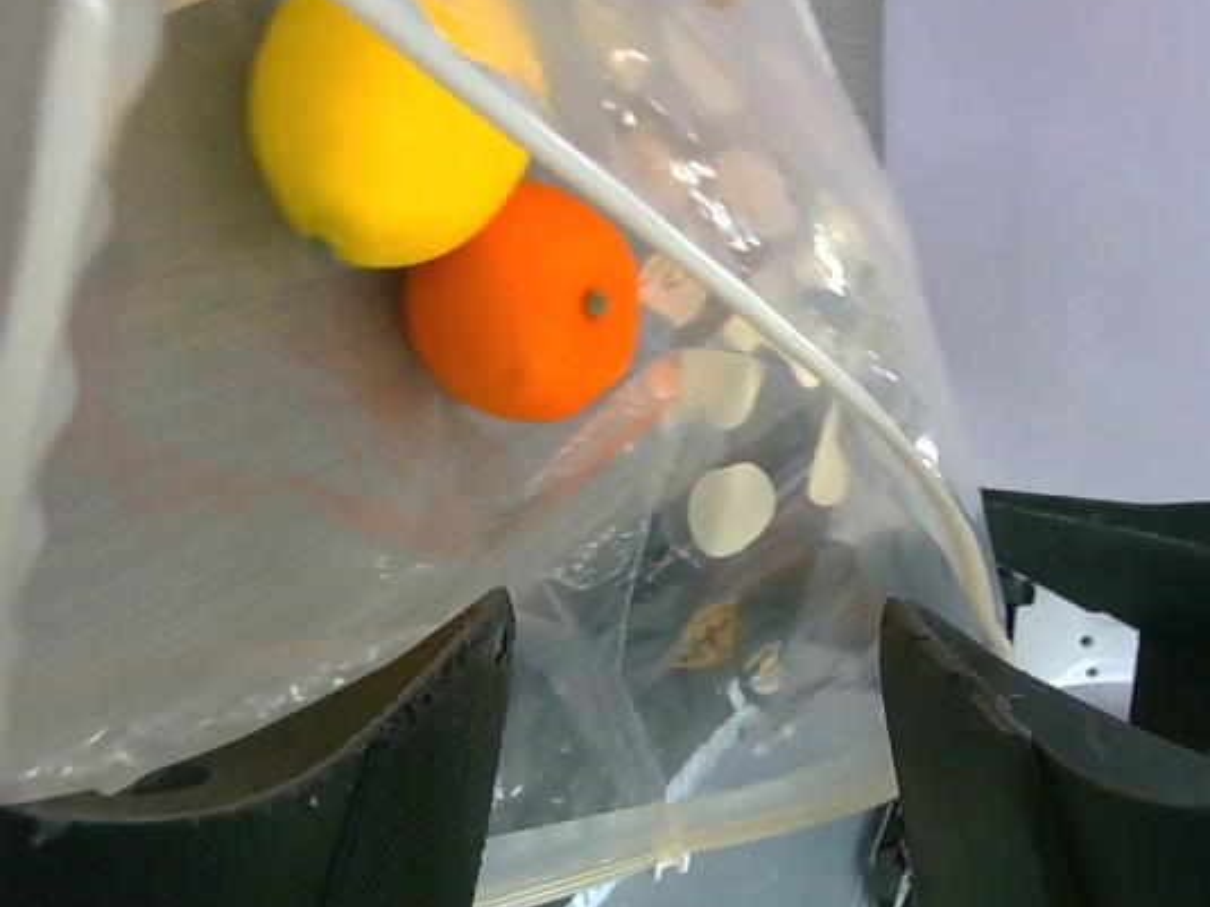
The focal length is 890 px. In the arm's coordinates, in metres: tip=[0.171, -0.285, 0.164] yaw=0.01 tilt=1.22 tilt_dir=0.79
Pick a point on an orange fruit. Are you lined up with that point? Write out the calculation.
Orange fruit: at (525, 320)
Where the gripper would land, going straight down: (161, 531)
Offset right in the image ≈ 0.079 m
Offset up in the image ≈ 0.052 m
Image right, in the arm's axes = (cos(yaw), sin(yaw)) = (cos(0.01), sin(0.01)) = (1.000, 0.010)
Image up, in the arm's axes = (-sin(yaw), cos(yaw)) = (-0.010, 1.000)
Move = offset right · image right + offset up · image up = 0.079 · (1.000, 0.010) + 0.052 · (-0.010, 1.000) = (0.078, 0.053) m
New position = tip + move = (0.171, -0.285) + (0.078, 0.053) = (0.249, -0.232) m
Length of the move = √(0.078² + 0.053²) = 0.094 m
Lined up (within 0.02 m)? 0.094 ≥ 0.02, so no
